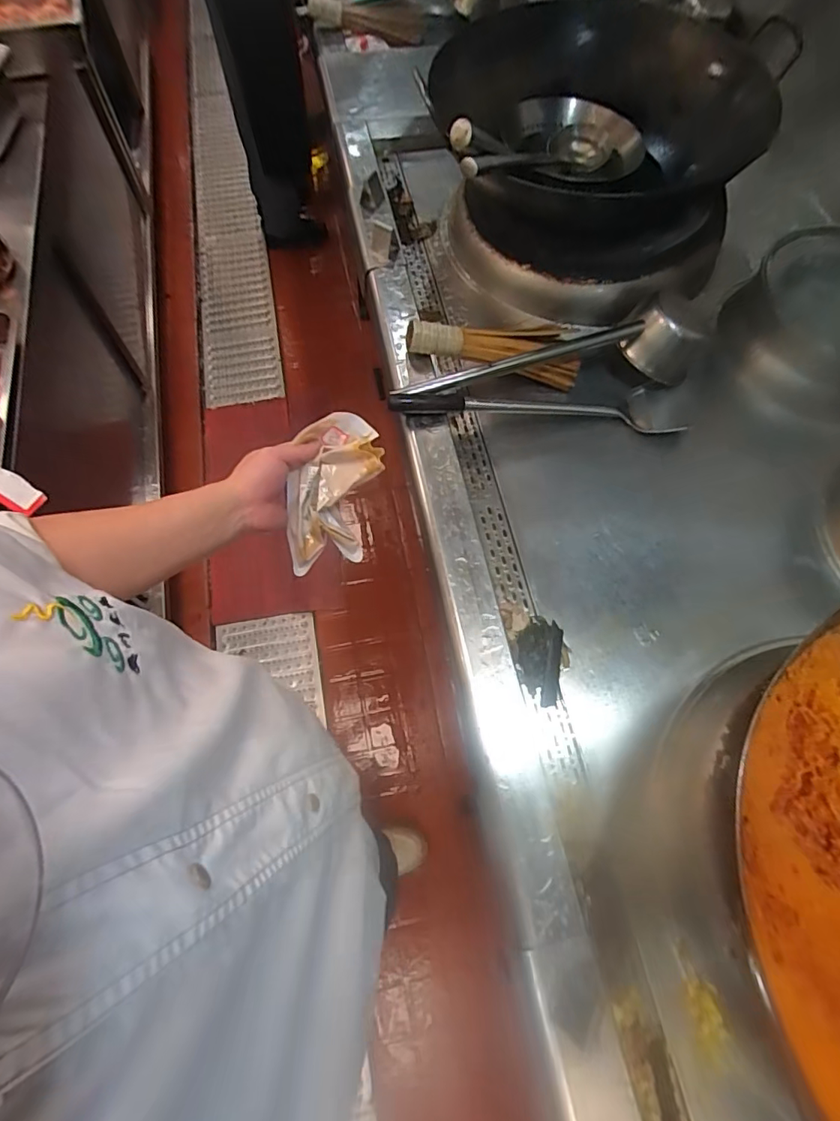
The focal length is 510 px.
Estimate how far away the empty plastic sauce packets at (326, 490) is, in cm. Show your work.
Endpoints: (331, 413), (304, 576)
Actual size: about 19.0 cm
Size in pixels = sqrt((331 - 304)^2 + (576 - 413)^2) = 165 px
Depth = focal length * actual size / size in pixels = 510 * 19.0 / 165 = 58.7 cm
